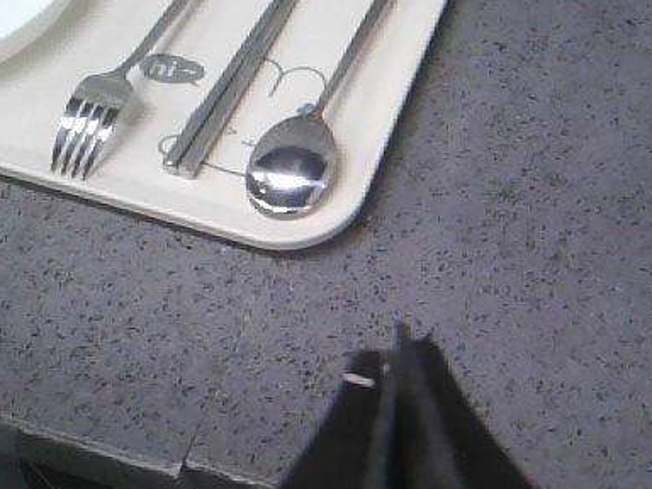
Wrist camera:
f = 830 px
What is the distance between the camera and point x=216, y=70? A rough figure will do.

40 cm.

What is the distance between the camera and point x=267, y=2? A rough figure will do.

43 cm.

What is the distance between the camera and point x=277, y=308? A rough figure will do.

33 cm.

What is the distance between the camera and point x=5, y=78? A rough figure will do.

40 cm.

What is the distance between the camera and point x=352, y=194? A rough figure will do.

35 cm.

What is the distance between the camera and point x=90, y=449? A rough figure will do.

30 cm.

